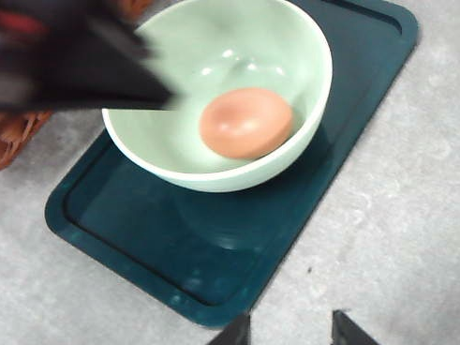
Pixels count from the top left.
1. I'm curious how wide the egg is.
2.2 inches.
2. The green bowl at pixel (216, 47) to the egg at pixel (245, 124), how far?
3.1 inches.
